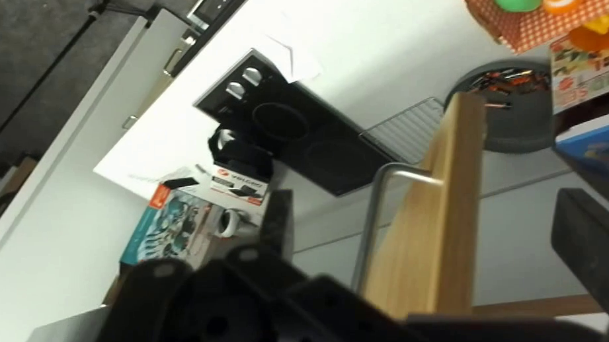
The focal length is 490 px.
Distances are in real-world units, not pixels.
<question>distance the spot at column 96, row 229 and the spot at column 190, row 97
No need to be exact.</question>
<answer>0.8m</answer>
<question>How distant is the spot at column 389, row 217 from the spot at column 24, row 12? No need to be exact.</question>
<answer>2.6m</answer>
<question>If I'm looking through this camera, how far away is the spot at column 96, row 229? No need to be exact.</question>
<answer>1.8m</answer>
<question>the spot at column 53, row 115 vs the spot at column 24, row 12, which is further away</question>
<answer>the spot at column 53, row 115</answer>
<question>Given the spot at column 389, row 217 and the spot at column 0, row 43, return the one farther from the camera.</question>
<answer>the spot at column 0, row 43</answer>
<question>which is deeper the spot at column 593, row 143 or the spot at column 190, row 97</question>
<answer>the spot at column 190, row 97</answer>
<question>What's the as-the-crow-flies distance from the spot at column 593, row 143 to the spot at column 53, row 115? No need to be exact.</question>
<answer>3.9m</answer>
